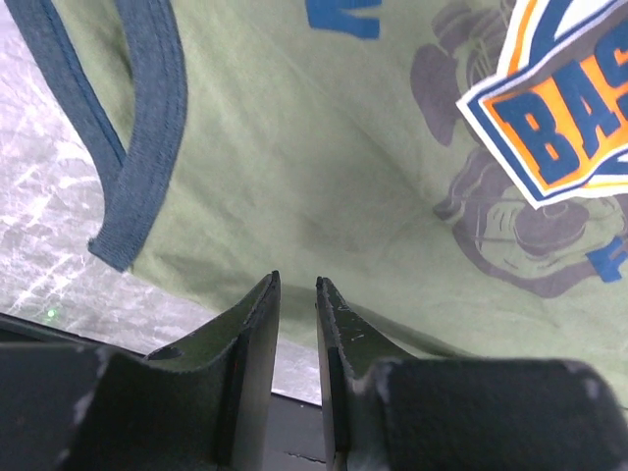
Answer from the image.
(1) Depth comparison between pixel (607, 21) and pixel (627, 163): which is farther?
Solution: pixel (627, 163)
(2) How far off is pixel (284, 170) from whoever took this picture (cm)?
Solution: approximately 15.0cm
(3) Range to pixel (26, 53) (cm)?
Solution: approximately 12.9cm
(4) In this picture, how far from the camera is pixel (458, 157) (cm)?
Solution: approximately 14.7cm
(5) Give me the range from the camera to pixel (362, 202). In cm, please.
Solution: approximately 16.1cm
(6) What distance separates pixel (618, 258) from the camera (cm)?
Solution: approximately 18.2cm
